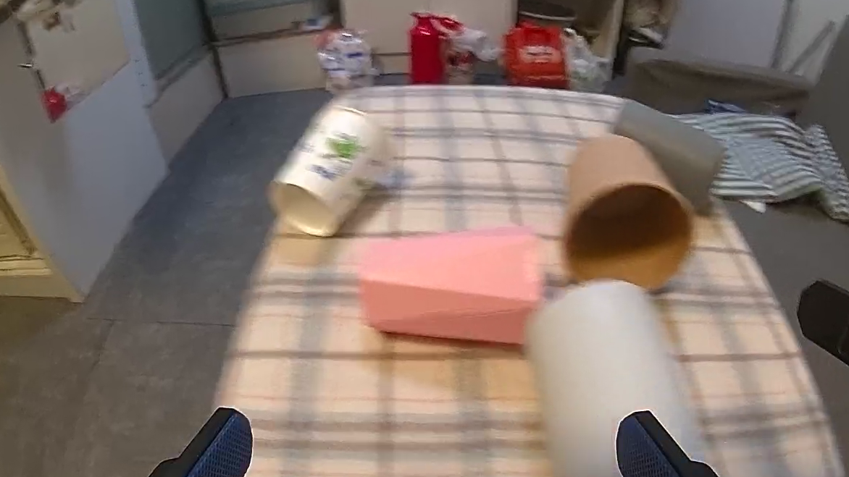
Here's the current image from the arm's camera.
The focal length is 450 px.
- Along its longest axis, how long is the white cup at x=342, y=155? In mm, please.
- 101 millimetres
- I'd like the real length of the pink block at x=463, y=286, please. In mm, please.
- 96 millimetres
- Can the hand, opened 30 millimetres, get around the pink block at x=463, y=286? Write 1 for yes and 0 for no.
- 0
